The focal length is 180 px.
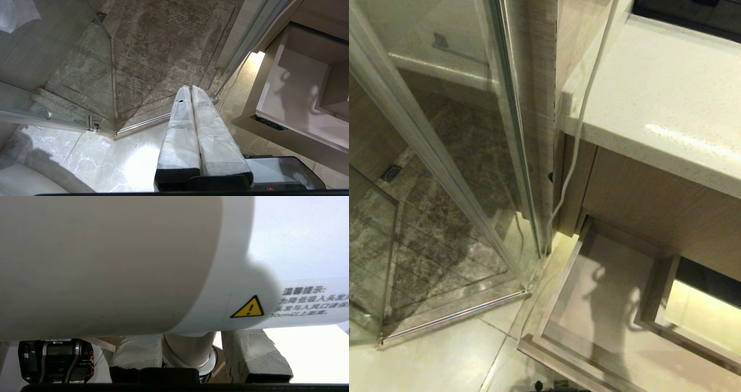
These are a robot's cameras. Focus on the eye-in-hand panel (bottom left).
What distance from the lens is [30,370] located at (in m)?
0.768
